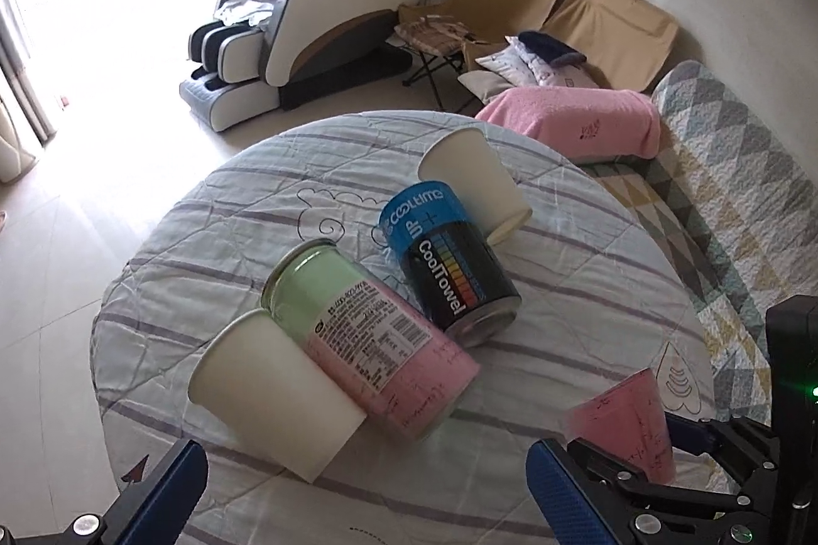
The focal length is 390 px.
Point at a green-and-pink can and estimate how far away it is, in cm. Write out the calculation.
Location: (372, 345)
Opposite edges: (330, 377), (399, 296)
Apparent span = √((399 − 330)² + (377 − 296)²) = 106 px
True span ≈ 6.2 cm
Depth = focal length × true span / apparent span = 390 × 6.2 / 106 = 22.8 cm
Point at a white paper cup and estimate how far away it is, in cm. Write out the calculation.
Location: (272, 395)
Opposite edges: (213, 342), (334, 457)
Apparent span = √((334 − 213)² + (457 − 342)²) = 167 px
True span ≈ 8.9 cm
Depth = focal length × true span / apparent span = 390 × 8.9 / 167 = 20.8 cm
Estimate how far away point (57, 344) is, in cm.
104.2
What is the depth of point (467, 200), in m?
0.296
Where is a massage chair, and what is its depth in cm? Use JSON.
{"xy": [310, 24], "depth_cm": 120.8}
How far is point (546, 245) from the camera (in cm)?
32.6
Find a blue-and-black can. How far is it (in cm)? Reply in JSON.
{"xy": [447, 263], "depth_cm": 24.5}
